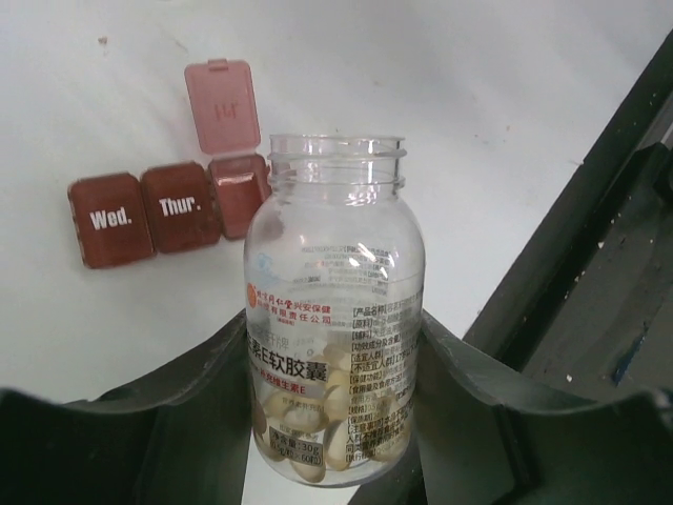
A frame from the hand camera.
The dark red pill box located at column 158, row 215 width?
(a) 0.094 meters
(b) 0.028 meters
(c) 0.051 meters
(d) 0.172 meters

b

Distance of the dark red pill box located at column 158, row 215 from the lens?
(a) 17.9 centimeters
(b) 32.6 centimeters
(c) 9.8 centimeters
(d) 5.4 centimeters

a

